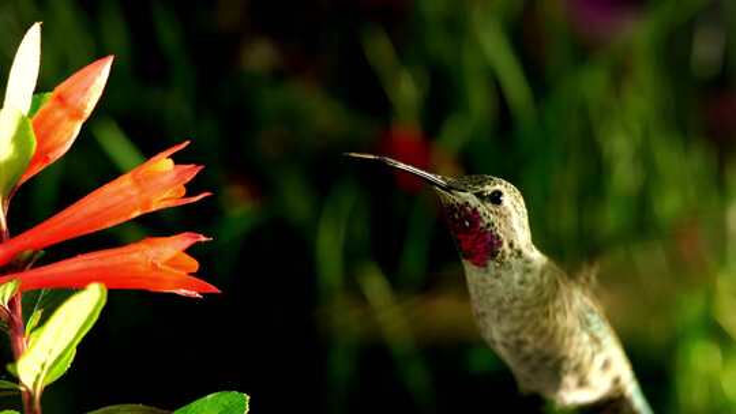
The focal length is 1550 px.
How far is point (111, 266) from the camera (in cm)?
29.6
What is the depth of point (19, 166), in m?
0.28
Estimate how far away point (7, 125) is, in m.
0.28
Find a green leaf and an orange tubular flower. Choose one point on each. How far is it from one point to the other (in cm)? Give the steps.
Green leaf: at (60, 338), depth: about 28.0 cm
Orange tubular flower: at (66, 115), depth: about 29.7 cm
Gap across the image: about 4.1 cm
Depth gap = 29.7 - 28.0 = 1.7 cm
Distance = sqrt(gap across the image^2 + depth gap^2) = sqrt(4.1^2 + 1.7^2) = 4.4 cm
